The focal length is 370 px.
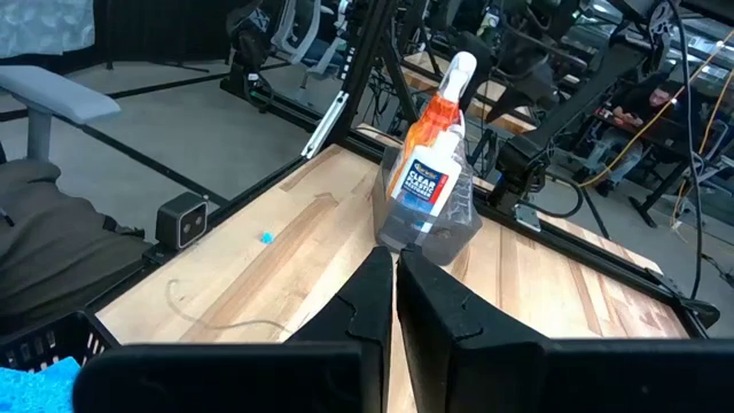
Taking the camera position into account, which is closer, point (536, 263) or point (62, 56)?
point (536, 263)

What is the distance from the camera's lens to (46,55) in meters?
2.079

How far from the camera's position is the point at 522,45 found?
20.78 inches

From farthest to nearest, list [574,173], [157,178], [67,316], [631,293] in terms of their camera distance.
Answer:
1. [574,173]
2. [157,178]
3. [631,293]
4. [67,316]

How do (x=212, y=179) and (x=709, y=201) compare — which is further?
(x=709, y=201)

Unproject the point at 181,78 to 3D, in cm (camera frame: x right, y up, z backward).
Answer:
(-143.2, 98.7, -291.0)

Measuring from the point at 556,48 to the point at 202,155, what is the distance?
1995mm

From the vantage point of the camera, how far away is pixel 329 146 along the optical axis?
760 mm

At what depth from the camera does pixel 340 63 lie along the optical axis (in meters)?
2.797

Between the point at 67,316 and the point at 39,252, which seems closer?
the point at 67,316

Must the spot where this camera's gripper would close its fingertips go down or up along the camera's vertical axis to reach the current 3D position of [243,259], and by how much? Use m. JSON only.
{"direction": "down", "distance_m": 0.045}

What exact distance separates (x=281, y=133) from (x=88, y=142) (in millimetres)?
1175

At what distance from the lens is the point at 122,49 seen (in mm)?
2646

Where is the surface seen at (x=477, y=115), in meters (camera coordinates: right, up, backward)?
(0.500, 0.394, -1.645)

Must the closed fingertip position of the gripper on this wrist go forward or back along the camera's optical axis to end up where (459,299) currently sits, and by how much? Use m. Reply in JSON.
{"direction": "back", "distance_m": 0.037}

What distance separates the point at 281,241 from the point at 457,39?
0.388 meters

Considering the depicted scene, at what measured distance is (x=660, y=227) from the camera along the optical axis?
396.1 centimetres

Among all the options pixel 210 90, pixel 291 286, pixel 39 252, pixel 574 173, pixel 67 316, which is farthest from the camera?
pixel 574 173

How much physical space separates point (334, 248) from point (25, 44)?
240.4 cm

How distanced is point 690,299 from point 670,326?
0.096 metres

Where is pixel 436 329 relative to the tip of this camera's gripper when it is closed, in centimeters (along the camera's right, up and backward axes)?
(0.2, -0.4, 4.3)

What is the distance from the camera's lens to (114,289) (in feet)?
1.118

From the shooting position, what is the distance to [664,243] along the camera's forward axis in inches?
141.36

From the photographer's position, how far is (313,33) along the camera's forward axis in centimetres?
266.5

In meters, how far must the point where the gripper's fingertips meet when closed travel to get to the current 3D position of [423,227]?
0.410

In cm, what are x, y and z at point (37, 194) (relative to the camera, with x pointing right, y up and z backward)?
(-53.8, 1.6, -60.8)

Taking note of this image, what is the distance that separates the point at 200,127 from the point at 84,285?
1992 mm
